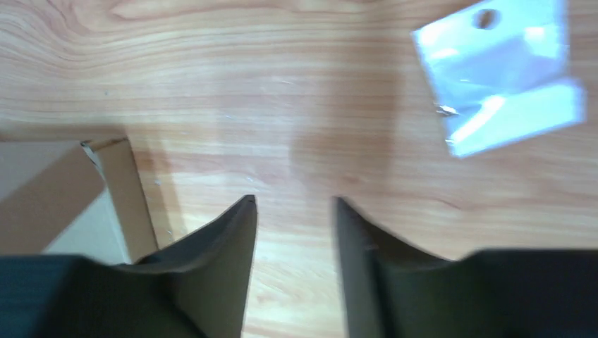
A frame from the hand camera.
Report the depth value at the small white tag near [501, 78]. Report lengths in centimetres.
13.3 cm
Compute the depth of the surface at [508, 47] in camera coordinates. Report lengths in centimetres.
12.8 cm
Report the depth value at the surface at [188, 18]. Report lengths in centimetres.
16.2 cm
What depth does the camera see the surface at [321, 232] at? Report lengths in centimetres.
19.0 cm
Is the surface at [116, 217] nearer the camera than the surface at [410, 158], or is it the reverse?
the surface at [410, 158]
distance camera the surface at [246, 86]
Report lengths in centimetres.
16.8 cm
How far are the small white tag near [501, 78] and the surface at [434, 124] from each other? Report lengths in centimetres.
3.4 cm
Report the depth value at the surface at [434, 124]. Report lengths in centimetres.
15.2 cm
